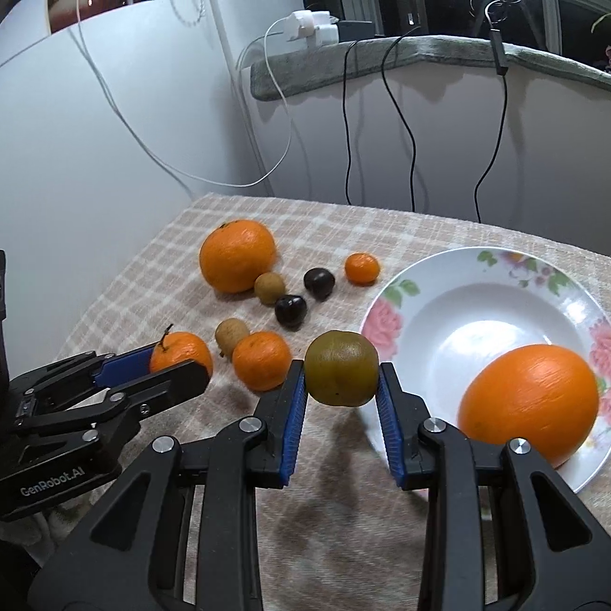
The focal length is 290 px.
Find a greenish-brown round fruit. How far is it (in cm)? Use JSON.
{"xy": [340, 359], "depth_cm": 10.7}
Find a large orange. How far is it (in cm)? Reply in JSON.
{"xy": [238, 251], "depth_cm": 22.6}
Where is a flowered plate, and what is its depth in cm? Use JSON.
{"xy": [458, 308], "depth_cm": 19.0}
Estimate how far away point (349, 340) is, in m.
0.11
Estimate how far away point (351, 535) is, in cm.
11.4
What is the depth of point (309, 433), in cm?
16.2
